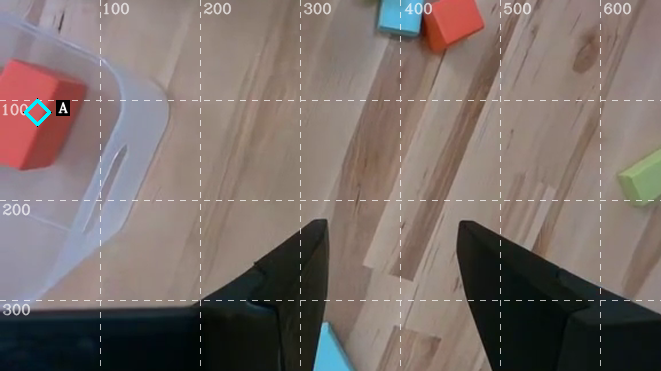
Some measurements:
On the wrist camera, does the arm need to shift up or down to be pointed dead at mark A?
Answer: Up
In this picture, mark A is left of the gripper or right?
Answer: Left
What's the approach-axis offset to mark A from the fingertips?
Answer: 12.3 cm
